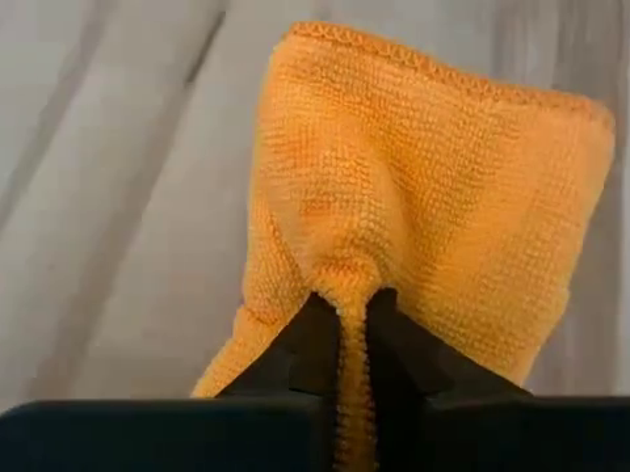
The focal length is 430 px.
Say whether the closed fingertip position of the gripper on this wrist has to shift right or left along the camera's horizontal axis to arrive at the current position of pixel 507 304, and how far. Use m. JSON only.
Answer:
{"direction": "right", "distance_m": 0.036}

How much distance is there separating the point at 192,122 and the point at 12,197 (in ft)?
0.241

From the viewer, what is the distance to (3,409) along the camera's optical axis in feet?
0.447

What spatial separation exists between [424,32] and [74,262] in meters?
0.179

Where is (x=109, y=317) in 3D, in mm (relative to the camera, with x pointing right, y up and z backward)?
(-73, -29, -148)

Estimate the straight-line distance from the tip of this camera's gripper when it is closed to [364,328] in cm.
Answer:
2.2

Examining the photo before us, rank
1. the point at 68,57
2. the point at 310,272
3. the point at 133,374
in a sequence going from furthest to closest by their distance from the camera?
the point at 68,57, the point at 133,374, the point at 310,272

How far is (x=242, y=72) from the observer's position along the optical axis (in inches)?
7.17

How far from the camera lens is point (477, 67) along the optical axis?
0.193 metres

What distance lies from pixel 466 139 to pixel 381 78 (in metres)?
0.027

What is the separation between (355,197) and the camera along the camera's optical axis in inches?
3.78

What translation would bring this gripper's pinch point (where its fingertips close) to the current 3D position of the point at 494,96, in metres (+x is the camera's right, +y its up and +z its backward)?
(0.038, 0.056, -0.003)

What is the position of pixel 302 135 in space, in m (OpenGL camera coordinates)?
(-0.003, 0.024, -0.101)

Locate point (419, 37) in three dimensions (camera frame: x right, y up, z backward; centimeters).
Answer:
(4.8, 9.2, -19.5)

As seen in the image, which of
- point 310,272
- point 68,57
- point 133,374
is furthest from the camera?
point 68,57

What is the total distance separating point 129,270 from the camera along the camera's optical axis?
153 mm

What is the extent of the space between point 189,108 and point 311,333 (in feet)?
0.431

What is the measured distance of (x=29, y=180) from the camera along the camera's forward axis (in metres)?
0.160

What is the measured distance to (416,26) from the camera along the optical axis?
0.647ft

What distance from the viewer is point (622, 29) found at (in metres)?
0.207

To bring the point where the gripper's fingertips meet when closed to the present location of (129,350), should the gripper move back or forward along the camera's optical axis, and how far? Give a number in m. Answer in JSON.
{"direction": "forward", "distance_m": 0.036}

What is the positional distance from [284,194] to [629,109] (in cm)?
18.3

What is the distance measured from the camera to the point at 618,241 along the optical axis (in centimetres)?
17.2

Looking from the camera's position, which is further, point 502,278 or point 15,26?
point 15,26

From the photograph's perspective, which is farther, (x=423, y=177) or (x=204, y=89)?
(x=204, y=89)
